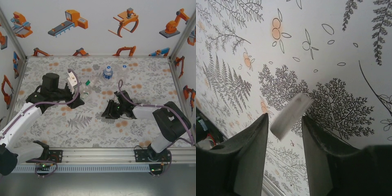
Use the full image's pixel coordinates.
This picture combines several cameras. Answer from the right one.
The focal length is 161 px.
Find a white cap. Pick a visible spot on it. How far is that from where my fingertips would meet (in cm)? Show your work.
Where the fingertips would meet: at (285, 118), depth ≈ 14.9 cm
White cap: at (290, 110), depth ≈ 13.3 cm
Ahead = object depth − fingertip depth = 13.3 − 14.9 = -1.6 cm
Right of the fingertips ≈ 0.5 cm
Down from the fingertips ≈ -0.8 cm
Distance = √(ahead² + right² + down²) = √((-1.6)² + 0.5² + (-0.8)²) = 1.9 cm
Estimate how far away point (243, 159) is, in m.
0.063
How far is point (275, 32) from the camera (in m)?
0.132
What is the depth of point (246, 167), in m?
0.069
